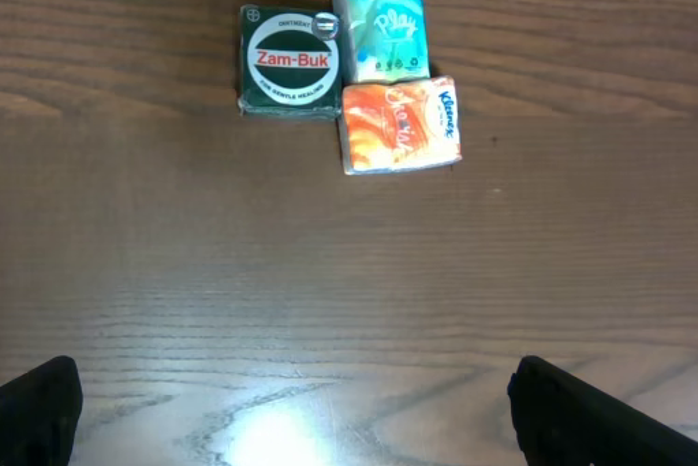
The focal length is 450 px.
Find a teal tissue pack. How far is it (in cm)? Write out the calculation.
Pixel: (379, 4)
Endpoints: (341, 33), (424, 24)
Apparent span = sqrt((424 - 341)^2 + (33 - 24)^2) = 83 px
Actual span ≈ 5.1 cm
Distance from the camera = focal length * actual span / apparent span = 450 * 5.1 / 83 = 27.7 cm
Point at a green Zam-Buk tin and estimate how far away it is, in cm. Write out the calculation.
Pixel: (291, 70)
Endpoints: (290, 116), (291, 9)
Apparent span = sqrt((291 - 290)^2 + (116 - 9)^2) = 107 px
Actual span ≈ 6.5 cm
Distance from the camera = focal length * actual span / apparent span = 450 * 6.5 / 107 = 27.3 cm
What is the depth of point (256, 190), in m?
0.293
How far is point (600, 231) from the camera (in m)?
0.326
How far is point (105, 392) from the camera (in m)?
0.285
